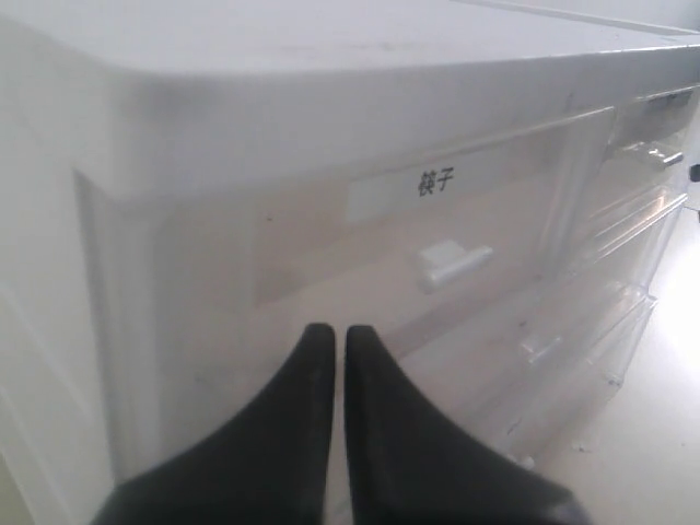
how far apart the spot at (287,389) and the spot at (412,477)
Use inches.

approx 1.2 in

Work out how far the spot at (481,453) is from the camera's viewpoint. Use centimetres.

That's 6.6 cm.

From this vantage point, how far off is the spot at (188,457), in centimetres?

6.3 cm or so.

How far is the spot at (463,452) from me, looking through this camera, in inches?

That's 2.7 in.

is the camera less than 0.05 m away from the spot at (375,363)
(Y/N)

N

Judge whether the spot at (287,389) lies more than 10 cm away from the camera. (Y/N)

N

